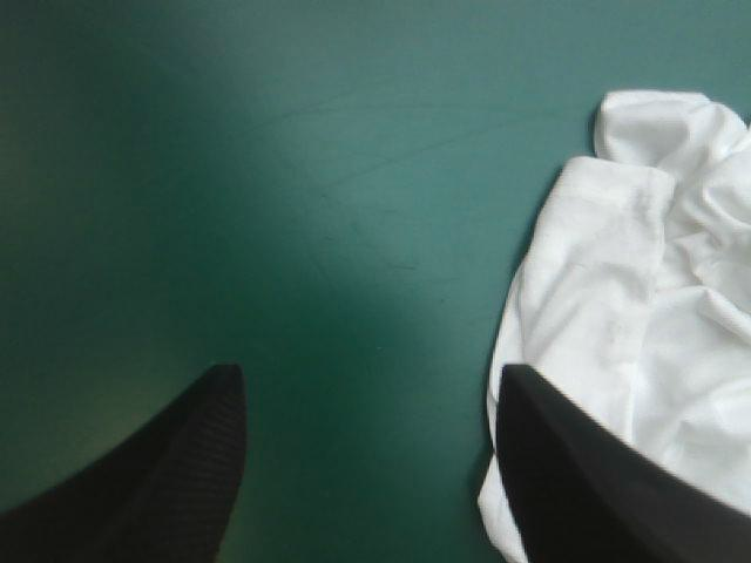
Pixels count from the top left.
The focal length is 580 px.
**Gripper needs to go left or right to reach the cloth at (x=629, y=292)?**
Right.

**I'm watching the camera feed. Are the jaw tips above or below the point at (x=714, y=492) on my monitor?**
Above.

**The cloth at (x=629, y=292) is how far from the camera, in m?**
0.311 m.

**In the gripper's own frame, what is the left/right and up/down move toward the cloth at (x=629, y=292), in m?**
Right by 0.137 m and down by 0.058 m.

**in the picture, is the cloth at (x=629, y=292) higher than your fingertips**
Yes.

